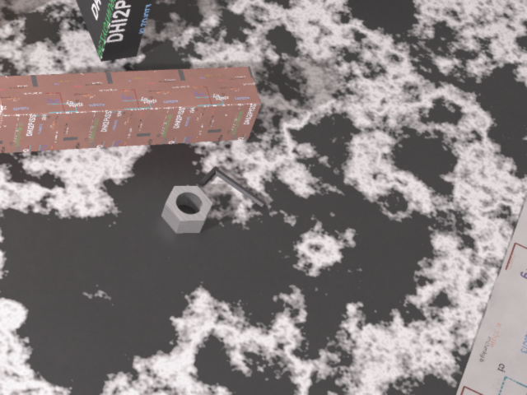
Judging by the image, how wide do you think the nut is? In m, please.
0.03 meters.

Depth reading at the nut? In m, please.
1.24 meters.

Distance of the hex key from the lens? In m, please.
1.27 meters.

